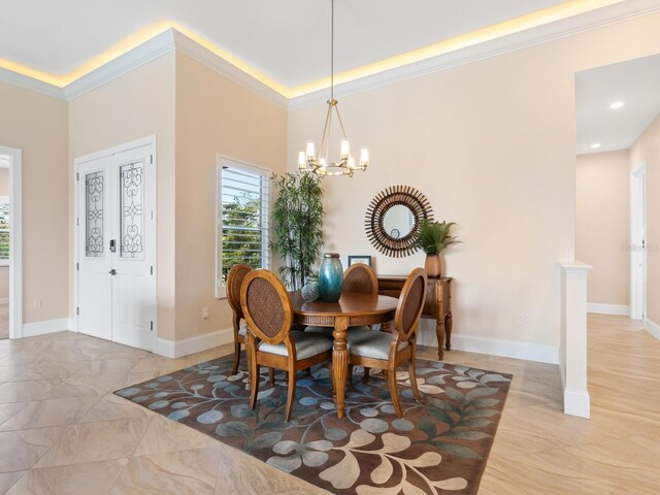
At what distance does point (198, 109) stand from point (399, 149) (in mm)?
2411

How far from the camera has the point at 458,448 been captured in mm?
1999

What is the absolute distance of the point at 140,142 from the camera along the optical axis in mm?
4012

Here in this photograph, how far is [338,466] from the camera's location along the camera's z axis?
6.02 feet

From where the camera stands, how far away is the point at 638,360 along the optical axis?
3.55m

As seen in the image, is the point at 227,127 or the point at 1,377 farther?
the point at 227,127

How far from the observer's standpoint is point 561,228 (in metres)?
3.54

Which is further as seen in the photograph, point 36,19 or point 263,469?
point 36,19

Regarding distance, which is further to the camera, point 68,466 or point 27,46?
point 27,46

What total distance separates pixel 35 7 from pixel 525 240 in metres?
5.29

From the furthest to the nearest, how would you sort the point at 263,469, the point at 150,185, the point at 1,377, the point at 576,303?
1. the point at 150,185
2. the point at 1,377
3. the point at 576,303
4. the point at 263,469

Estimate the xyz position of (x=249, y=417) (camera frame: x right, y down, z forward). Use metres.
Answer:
(-0.54, 1.14, 2.37)

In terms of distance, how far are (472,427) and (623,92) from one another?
3.91 metres

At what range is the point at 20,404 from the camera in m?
2.59

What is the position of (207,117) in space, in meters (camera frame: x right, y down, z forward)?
(-1.41, -1.50, 4.07)

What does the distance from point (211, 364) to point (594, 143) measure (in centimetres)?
637

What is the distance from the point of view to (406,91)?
437 centimetres

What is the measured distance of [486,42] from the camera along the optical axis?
382 cm

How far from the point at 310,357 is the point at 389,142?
3.05 metres

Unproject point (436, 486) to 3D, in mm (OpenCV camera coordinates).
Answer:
(508, 1137, 1681)

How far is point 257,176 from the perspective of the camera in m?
4.80

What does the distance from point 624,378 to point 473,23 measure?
3666mm

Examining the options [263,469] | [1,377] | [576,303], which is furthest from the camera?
[1,377]
